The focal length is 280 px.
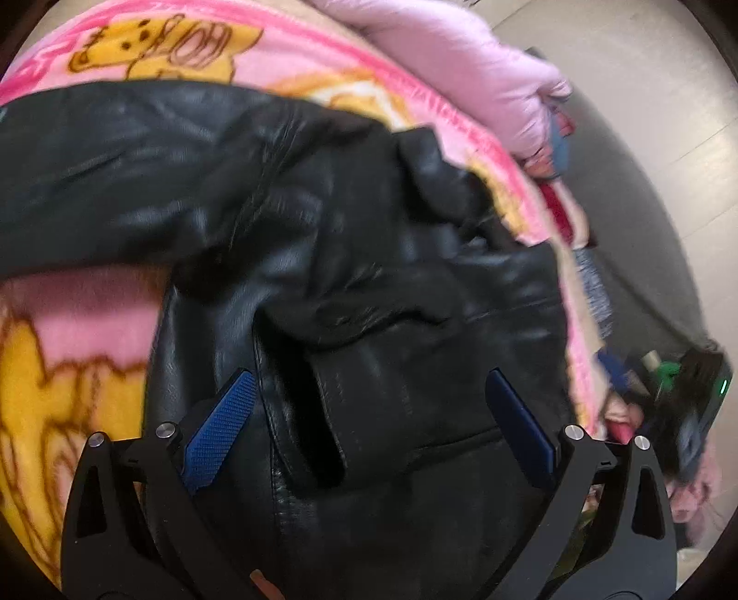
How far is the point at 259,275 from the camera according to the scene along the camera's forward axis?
0.14 m

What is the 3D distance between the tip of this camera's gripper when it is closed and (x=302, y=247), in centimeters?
7.9

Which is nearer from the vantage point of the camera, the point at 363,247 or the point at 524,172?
the point at 363,247

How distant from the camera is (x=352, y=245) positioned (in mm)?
188

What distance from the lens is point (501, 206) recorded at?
46.2cm

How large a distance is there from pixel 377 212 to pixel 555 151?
1.08 m

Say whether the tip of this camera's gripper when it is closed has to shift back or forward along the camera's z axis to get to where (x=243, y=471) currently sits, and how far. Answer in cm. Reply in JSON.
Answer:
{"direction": "back", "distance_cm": 3.6}

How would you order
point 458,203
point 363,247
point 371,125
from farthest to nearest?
point 458,203 > point 371,125 > point 363,247

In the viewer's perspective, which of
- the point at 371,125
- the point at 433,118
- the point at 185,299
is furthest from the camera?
the point at 433,118

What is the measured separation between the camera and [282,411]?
11.7cm

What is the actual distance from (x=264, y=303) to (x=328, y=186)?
3.76 inches

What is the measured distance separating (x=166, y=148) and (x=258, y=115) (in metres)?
0.07

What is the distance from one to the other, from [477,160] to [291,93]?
395 millimetres

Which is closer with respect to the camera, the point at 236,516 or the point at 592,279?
the point at 236,516

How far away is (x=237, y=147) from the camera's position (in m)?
0.14

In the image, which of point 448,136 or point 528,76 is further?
point 528,76

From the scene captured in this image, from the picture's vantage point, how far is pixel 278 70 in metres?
0.24

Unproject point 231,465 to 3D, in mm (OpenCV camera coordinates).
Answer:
(-57, 71, 93)

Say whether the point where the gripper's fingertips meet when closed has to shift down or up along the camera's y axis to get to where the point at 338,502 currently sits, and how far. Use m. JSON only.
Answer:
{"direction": "down", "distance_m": 0.066}

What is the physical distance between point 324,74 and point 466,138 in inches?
13.70

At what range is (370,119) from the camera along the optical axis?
0.789 ft

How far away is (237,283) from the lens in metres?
0.13

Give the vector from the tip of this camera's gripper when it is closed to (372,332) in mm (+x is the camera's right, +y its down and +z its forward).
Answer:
(2, -17, 4)

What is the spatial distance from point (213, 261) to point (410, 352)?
111mm

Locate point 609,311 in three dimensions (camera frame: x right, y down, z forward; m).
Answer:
(1.057, 0.076, 0.918)

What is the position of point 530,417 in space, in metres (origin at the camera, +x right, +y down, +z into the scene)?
(0.051, 0.039, 0.073)

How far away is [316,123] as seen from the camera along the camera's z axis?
0.18m
